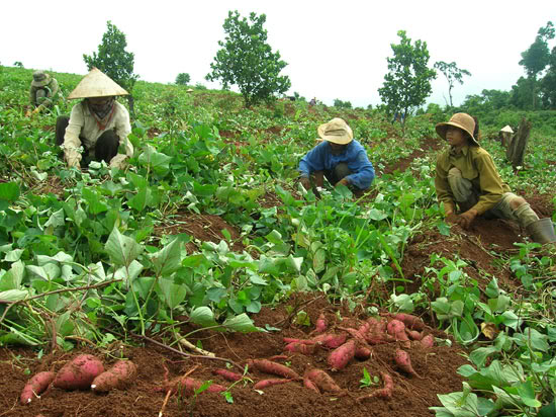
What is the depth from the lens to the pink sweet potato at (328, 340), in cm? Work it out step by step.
Edges: (313, 341), (347, 338)
Physical size across the line of sight ≈ 13.1 cm
Size in pixels = sqrt((347 - 313)^2 + (341 - 338)^2) = 34 px
Focal length ≈ 460 px
Distance = focal length * physical size / size in pixels = 460 * 13.1 / 34 = 177.2 cm
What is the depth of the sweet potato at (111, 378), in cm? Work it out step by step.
Edges: (96, 392), (135, 363)
Physical size across the line of sight ≈ 14.2 cm
Size in pixels = sqrt((135 - 96)^2 + (392 - 363)^2) = 49 px
Distance = focal length * physical size / size in pixels = 460 * 14.2 / 49 = 133.3 cm
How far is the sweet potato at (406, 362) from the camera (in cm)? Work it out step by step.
Edges: (398, 348), (412, 376)
Physical size across the line of sight ≈ 11.5 cm
Size in pixels = sqrt((412 - 398)^2 + (376 - 348)^2) = 31 px
Distance = focal length * physical size / size in pixels = 460 * 11.5 / 31 = 170.6 cm
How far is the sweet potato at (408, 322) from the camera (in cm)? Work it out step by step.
Edges: (396, 313), (422, 330)
Physical size across the line of sight ≈ 14.3 cm
Size in pixels = sqrt((422 - 396)^2 + (330 - 313)^2) = 31 px
Distance = focal length * physical size / size in pixels = 460 * 14.3 / 31 = 212.2 cm
